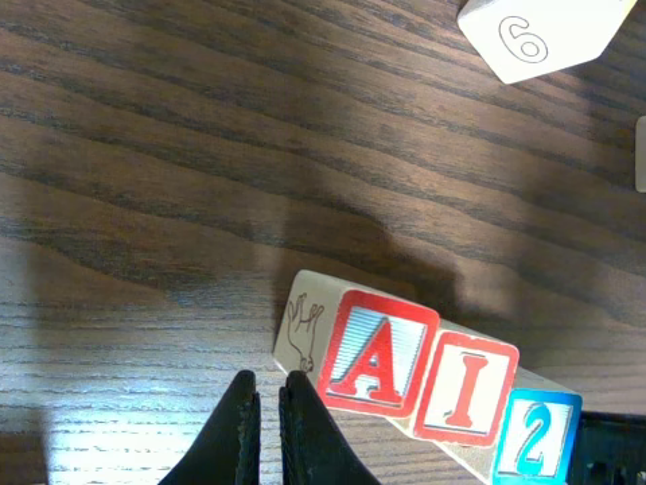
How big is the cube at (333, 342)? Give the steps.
True span ≈ 4.0 cm
Edges: (280, 327), (424, 368)
Span in pixels = √((424 - 280)² + (368 - 327)²) = 150 px
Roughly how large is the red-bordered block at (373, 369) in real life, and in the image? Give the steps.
True span ≈ 2.8 cm
Edges: (362, 411), (393, 300)
Span in pixels = √((393 - 362)² + (411 - 300)²) = 115 px
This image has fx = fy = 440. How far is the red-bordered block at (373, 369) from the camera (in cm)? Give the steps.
Distance from the camera = focal length · true span / span in pixels = 440 · 2.8 / 115 = 10.7 cm
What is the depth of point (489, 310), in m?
0.15
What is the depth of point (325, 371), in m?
0.10
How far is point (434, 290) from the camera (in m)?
0.15
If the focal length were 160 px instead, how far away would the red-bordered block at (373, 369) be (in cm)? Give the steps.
Distance from the camera = focal length · true span / span in pixels = 160 · 2.8 / 115 = 3.9 cm
